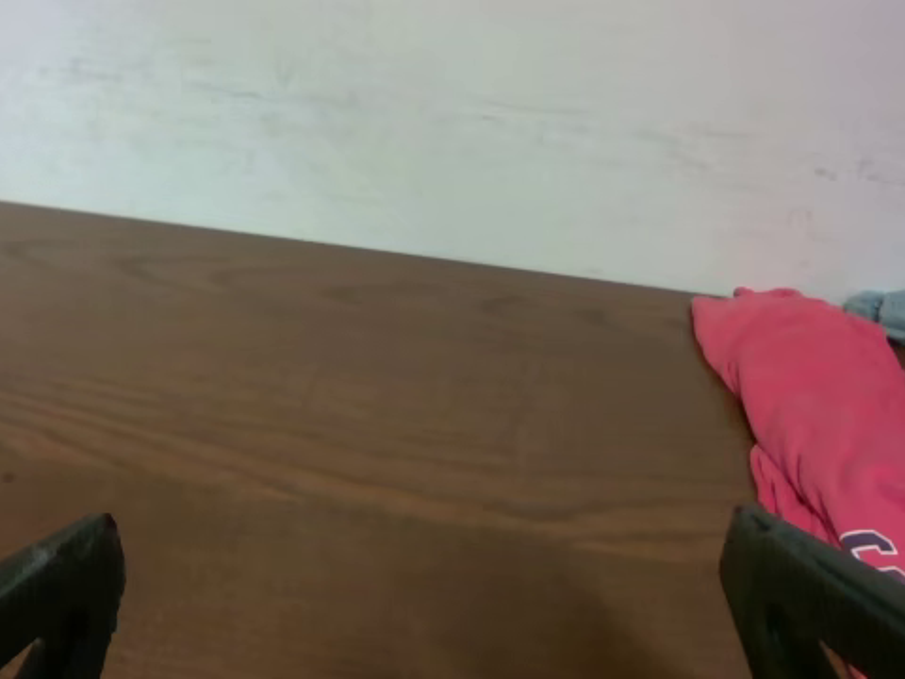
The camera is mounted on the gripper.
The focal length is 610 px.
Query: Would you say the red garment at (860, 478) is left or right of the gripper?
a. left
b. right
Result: b. right
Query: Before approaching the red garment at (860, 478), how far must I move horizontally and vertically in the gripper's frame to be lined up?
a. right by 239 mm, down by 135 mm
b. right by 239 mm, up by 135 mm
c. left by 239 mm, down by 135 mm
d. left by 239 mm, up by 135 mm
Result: a. right by 239 mm, down by 135 mm
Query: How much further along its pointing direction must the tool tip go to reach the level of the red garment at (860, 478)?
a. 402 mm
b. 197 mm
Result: b. 197 mm
